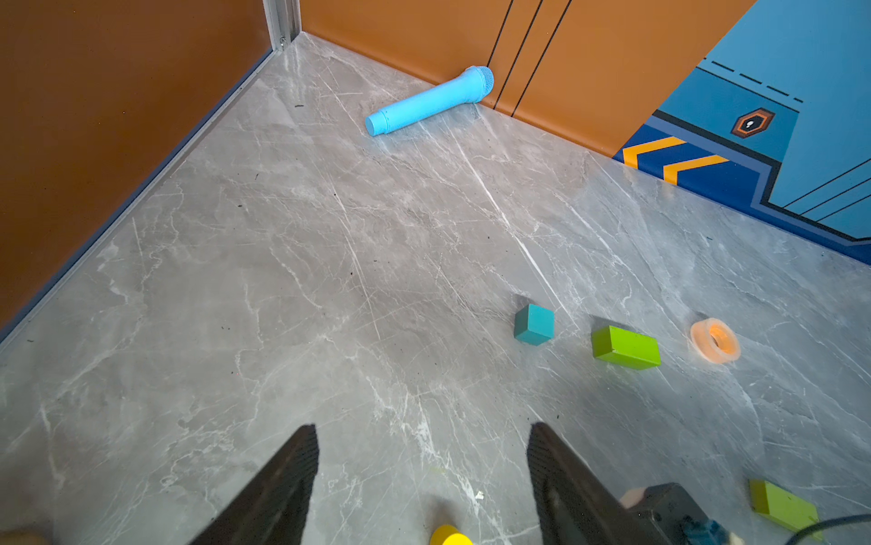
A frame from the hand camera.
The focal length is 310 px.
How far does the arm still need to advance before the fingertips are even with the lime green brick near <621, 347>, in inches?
7.8 in.
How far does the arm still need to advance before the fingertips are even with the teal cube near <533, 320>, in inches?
7.9 in.
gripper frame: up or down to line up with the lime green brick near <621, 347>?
Down.
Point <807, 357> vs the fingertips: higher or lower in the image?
Higher.
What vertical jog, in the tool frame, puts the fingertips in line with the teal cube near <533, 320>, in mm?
Down: 104 mm.
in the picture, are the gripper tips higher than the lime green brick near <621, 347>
No.
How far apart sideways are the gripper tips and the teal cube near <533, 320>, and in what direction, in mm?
Right: 119 mm.
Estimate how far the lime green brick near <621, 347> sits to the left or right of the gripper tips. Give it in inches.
Right: 8.6 in.
